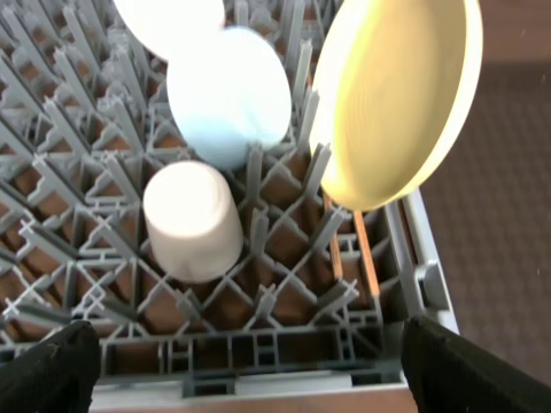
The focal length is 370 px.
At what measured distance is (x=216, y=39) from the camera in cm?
27.4

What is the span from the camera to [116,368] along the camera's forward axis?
11.33 inches

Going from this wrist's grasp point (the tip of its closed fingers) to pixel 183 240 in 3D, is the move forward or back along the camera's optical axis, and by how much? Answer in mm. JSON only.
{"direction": "forward", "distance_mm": 141}

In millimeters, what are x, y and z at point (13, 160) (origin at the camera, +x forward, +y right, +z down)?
(340, -254, -45)

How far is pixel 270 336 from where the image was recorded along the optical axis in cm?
30.3

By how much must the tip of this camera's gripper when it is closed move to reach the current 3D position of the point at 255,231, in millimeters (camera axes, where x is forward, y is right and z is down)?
(176, -6, -16)

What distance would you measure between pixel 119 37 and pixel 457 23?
35.3 cm

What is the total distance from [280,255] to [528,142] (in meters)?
0.296

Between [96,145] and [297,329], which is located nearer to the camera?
[297,329]

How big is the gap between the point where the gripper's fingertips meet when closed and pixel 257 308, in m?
0.217

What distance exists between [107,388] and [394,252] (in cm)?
21.9

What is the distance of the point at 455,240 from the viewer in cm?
36.1

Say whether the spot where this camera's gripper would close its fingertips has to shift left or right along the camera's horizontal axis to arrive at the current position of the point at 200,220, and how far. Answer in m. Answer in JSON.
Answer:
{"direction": "left", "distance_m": 0.040}

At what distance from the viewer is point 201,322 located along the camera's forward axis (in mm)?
302

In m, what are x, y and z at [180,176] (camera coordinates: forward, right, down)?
(0.244, -0.063, -0.020)

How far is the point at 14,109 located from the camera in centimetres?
36.6

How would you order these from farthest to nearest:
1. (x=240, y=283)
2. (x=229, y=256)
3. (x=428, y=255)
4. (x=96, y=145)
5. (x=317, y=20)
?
1. (x=317, y=20)
2. (x=96, y=145)
3. (x=240, y=283)
4. (x=229, y=256)
5. (x=428, y=255)

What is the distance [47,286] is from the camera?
30.2 cm

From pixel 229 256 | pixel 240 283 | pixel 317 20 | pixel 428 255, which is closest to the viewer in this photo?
pixel 428 255

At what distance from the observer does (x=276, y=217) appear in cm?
34.5

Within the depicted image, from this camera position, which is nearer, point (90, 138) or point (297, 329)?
point (297, 329)

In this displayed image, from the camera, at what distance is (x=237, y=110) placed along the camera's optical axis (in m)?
0.267

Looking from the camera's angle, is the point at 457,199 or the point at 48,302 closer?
the point at 48,302

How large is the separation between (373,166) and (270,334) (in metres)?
0.158

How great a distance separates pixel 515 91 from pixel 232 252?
38.2 centimetres

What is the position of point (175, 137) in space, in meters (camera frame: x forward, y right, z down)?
(0.370, -0.102, -0.070)

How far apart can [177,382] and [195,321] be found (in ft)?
0.265
